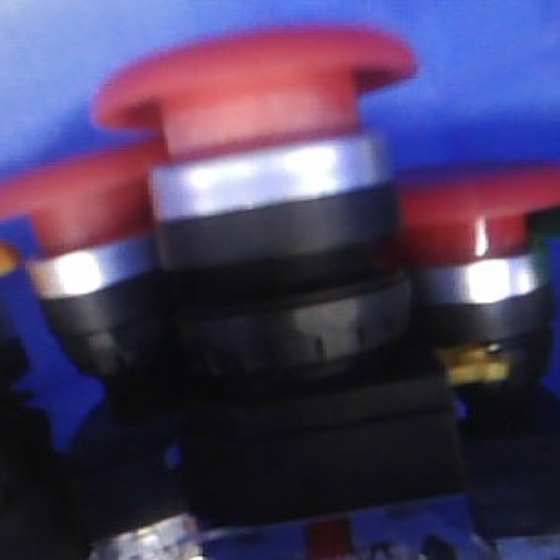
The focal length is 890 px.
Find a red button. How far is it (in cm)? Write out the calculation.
Location: (278, 86)
Edge pixels: (95, 115), (414, 64)
Size in pixels = sqrt((414 - 95)^2 + (115 - 64)^2) = 323 px
Real size: about 3.6 cm
Distance = focal length * real size / size in pixels = 890 * 3.6 / 323 = 9.9 cm
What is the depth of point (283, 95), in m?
0.096
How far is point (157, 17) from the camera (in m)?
0.146
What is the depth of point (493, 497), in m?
0.127
